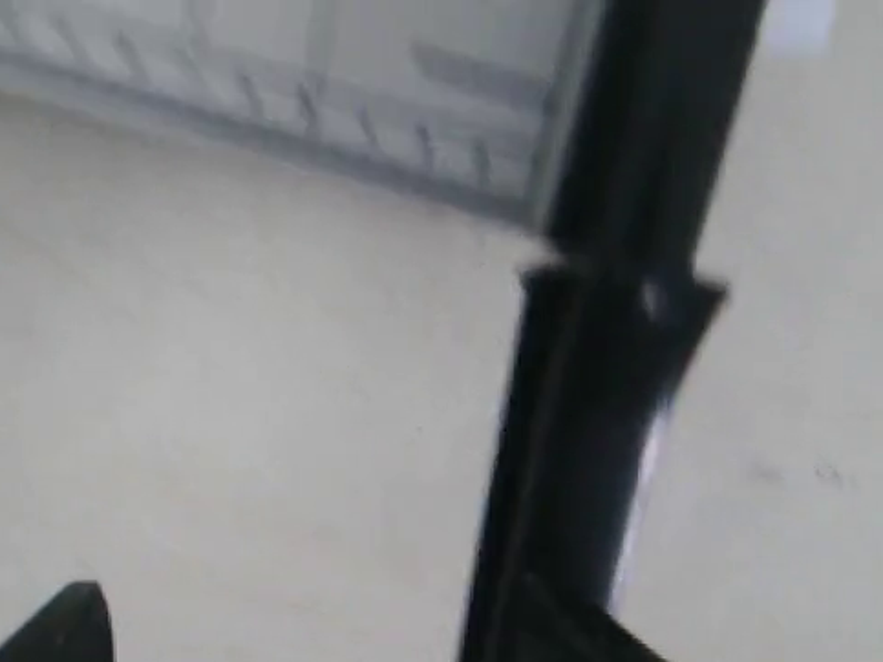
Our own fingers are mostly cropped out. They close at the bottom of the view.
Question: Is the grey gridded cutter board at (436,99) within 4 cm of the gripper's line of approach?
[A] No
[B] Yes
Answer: A

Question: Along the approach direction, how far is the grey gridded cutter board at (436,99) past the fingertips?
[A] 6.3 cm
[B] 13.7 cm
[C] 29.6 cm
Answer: A

